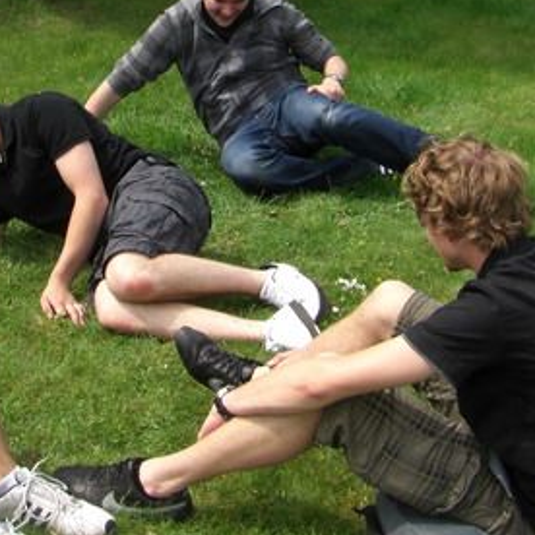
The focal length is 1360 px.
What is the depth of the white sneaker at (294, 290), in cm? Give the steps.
Edges: (263, 283), (329, 307)
Real size parallel to the image plane ≈ 19.8 cm
Size in the image = sqrt((329 - 263)^2 + (307 - 283)^2) = 70 px
Distance = focal length * real size / size in the image = 1360 * 19.8 / 70 = 384.7 cm
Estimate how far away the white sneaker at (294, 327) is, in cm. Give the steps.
Edges: (264, 329), (318, 329)
Real size parallel to the image plane ≈ 14.4 cm
Size in the image = 318 - 264 = 54 px
Distance = focal length * real size / size in the image = 1360 * 14.4 / 54 = 362.7 cm
